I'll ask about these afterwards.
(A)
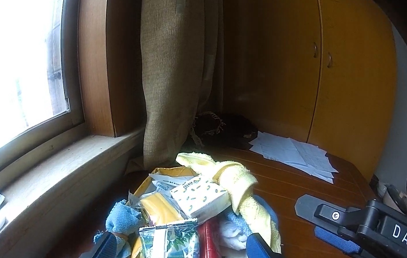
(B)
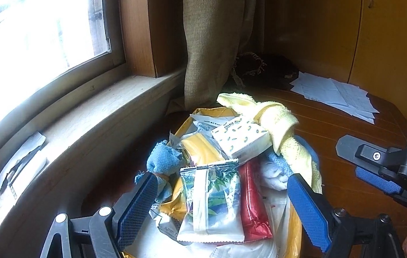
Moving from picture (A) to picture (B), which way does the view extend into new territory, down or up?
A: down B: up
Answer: A
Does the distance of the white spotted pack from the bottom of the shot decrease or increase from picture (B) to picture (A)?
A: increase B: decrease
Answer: B
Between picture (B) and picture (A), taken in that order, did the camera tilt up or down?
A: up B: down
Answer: A
